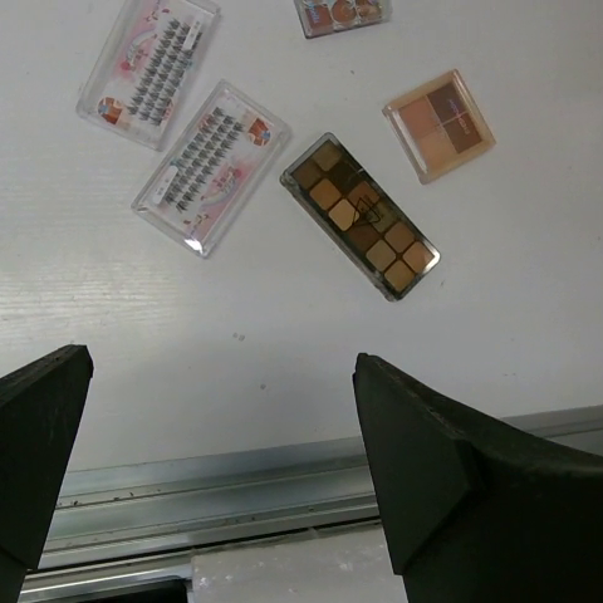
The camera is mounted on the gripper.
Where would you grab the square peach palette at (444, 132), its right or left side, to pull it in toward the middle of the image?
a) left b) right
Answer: a
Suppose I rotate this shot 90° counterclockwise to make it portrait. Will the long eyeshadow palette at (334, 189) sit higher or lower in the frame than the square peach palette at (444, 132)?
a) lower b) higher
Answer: a
